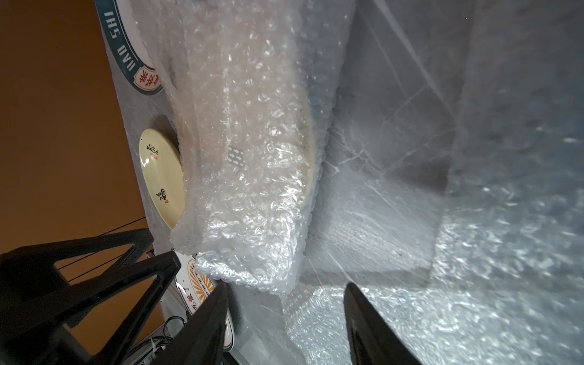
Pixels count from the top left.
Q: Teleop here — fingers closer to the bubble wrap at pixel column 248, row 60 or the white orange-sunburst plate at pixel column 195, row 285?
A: the bubble wrap
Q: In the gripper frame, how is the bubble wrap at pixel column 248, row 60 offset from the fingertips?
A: left 0.023 m / up 0.092 m / forward 0.069 m
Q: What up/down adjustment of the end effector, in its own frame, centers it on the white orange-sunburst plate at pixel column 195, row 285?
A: down 0.243 m
